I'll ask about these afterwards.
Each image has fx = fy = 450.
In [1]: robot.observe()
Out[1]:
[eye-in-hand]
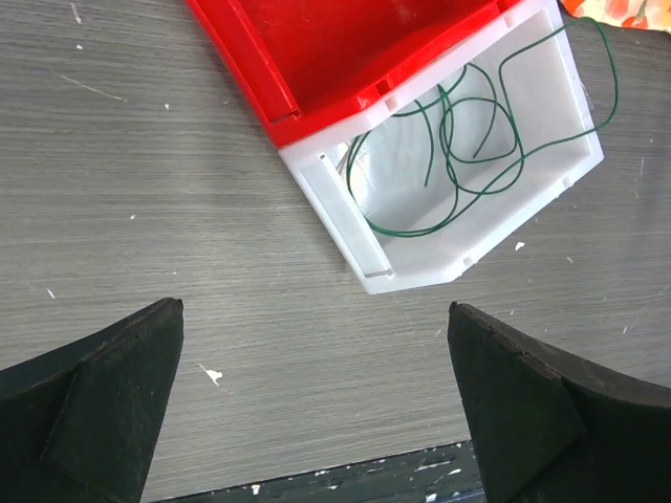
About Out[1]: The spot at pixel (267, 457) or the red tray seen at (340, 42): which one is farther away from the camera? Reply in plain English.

It's the spot at pixel (267, 457).

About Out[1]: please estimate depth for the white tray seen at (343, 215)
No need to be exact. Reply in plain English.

30 cm from the camera.

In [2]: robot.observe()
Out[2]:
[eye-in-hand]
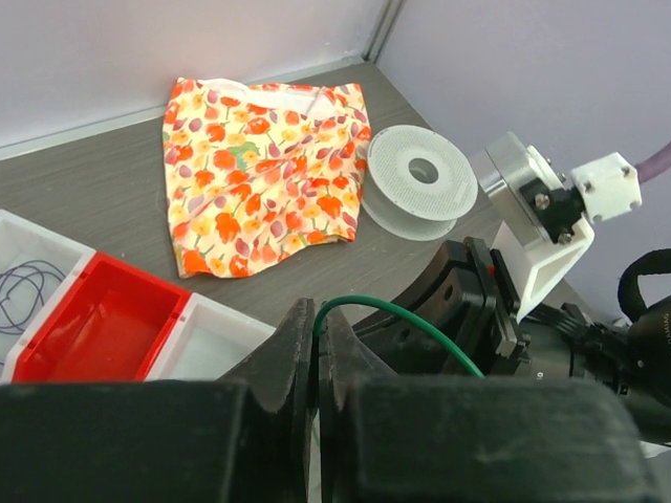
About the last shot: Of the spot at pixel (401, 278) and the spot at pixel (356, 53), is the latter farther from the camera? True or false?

true

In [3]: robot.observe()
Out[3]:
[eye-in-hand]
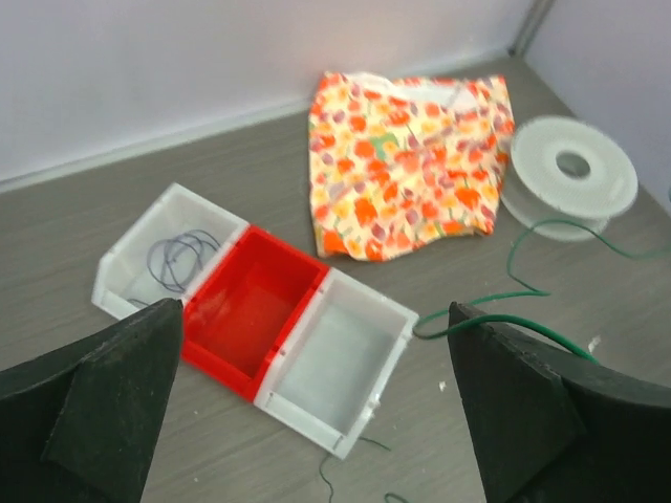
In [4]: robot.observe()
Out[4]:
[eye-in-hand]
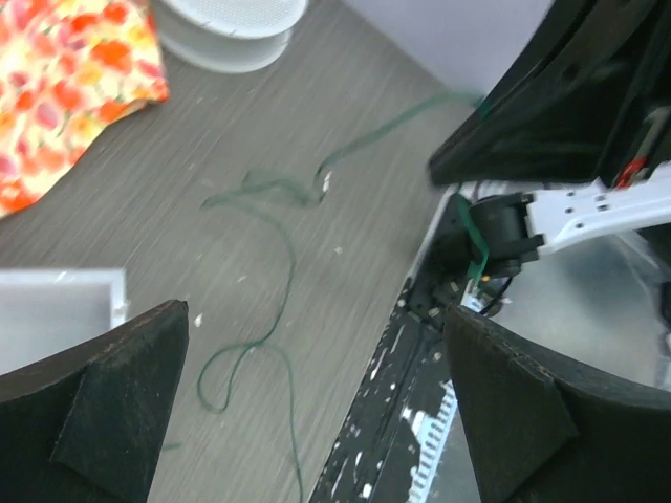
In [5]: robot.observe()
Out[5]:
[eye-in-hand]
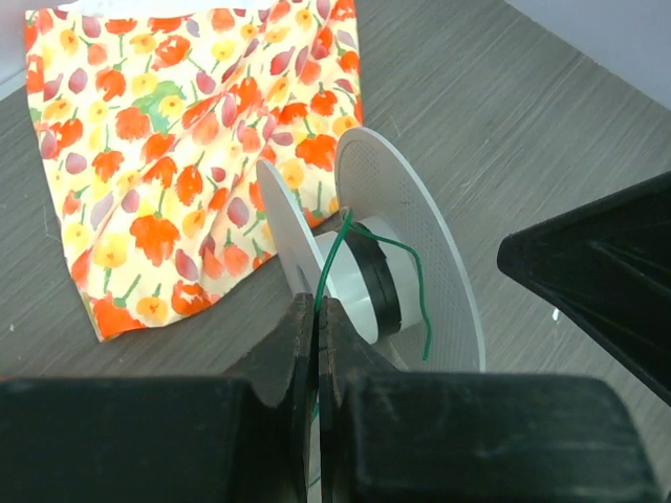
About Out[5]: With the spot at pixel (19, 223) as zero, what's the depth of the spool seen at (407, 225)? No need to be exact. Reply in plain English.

Depth difference is -15 cm.

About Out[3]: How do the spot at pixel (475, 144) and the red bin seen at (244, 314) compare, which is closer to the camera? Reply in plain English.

Closer: the red bin seen at (244, 314)

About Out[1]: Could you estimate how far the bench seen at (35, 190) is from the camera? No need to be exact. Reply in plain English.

26 cm, roughly.

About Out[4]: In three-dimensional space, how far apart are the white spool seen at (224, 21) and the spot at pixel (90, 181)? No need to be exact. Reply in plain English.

Roughly 23 cm in a straight line.

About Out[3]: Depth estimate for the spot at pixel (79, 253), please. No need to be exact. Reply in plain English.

I'd say 62 cm.

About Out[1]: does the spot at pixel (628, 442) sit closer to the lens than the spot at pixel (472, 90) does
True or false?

true

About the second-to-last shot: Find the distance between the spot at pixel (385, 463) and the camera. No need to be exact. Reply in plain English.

That's 50 cm.

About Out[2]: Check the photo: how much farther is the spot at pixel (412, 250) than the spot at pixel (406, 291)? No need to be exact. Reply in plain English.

It's 50 cm farther away.

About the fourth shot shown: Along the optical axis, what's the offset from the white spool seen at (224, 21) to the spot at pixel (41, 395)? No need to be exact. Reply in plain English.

Approximately -42 cm.

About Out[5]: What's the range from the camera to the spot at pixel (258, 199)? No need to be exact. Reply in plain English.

About 43 cm from the camera.

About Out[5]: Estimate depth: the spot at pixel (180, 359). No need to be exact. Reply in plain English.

Somewhere near 38 cm.

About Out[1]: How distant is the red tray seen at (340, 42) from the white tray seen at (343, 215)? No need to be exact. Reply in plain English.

Approximately 12 cm.

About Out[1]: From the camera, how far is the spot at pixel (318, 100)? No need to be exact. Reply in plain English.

Roughly 30 cm from the viewpoint.

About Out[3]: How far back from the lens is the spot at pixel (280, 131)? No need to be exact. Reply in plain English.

Close to 77 cm.

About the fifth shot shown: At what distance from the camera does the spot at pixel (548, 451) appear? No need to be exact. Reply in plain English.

It's 3 cm away.

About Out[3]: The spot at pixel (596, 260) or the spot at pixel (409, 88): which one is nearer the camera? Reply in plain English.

The spot at pixel (596, 260) sits closer.

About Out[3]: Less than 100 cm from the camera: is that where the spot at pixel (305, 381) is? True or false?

true

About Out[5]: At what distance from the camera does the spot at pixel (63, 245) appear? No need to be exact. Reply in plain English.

Around 39 cm.

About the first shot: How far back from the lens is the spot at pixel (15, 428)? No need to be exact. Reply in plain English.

7 cm.

